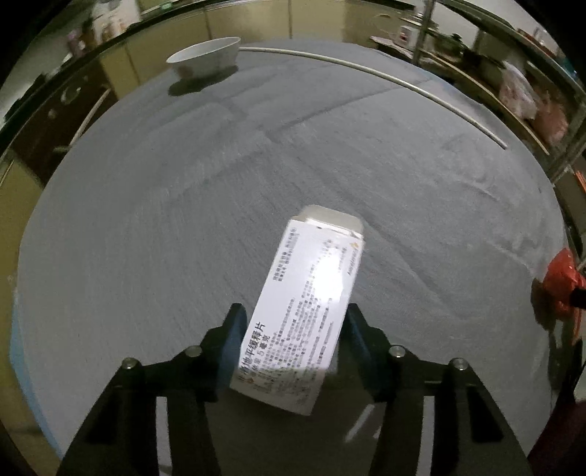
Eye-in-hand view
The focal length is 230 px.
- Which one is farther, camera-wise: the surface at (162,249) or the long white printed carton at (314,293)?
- It's the surface at (162,249).
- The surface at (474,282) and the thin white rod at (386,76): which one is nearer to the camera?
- The surface at (474,282) is the nearer one.
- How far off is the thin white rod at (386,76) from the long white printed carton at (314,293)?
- 13.9 inches or so.
